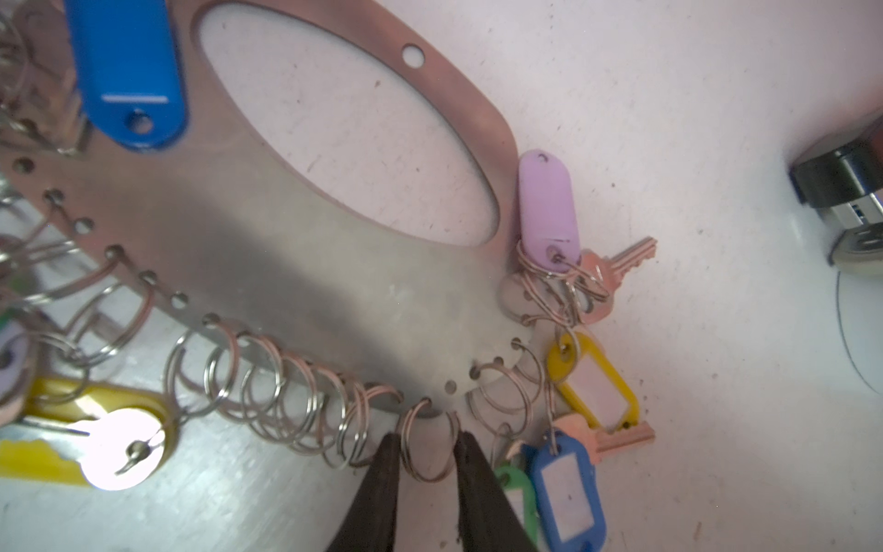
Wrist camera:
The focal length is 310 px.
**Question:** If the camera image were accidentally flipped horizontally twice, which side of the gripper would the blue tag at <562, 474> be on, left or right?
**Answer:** right

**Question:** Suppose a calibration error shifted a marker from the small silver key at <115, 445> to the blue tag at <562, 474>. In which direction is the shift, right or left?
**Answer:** right

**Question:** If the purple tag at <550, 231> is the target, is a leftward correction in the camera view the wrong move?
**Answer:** yes

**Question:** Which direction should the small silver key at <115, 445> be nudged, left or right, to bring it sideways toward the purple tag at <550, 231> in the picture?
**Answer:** right

